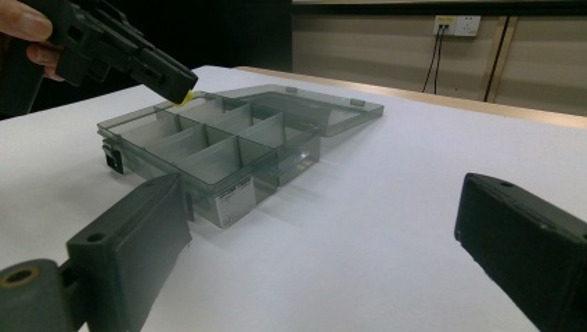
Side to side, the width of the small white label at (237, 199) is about 3.1 cm.
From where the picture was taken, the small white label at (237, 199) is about 22.1 cm away.
